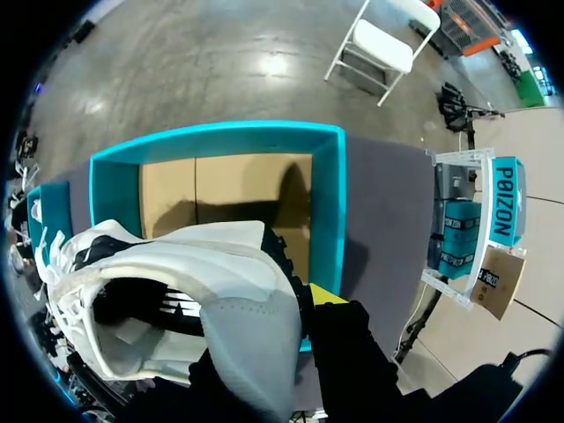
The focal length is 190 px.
Input: Estimate how far from the lens the surface at 397,206 is. Answer in centimeters.
Output: 35.8 cm
Input: Camera distance of the surface at 396,183 (centimeters)?
Output: 35.0 cm
Input: Along the viewing direction, how far away is the surface at 367,92 (centimeters)?
Output: 106.4 cm
Input: what is distance of the surface at 354,96 to the camera
Answer in centimeters.
Output: 106.0 cm
Input: Distance of the surface at 337,77 from the lens (centimeters)?
Output: 102.5 cm
Input: distance camera the surface at 362,205
Answer in centimeters.
Output: 34.7 cm
Input: What depth would a depth sensor at the camera report for the surface at 385,194 (centimeters)?
Output: 35.0 cm
Input: How long would a straight line from the surface at 397,206 to the surface at 354,96 be (centimeters)?
Output: 110.4 cm
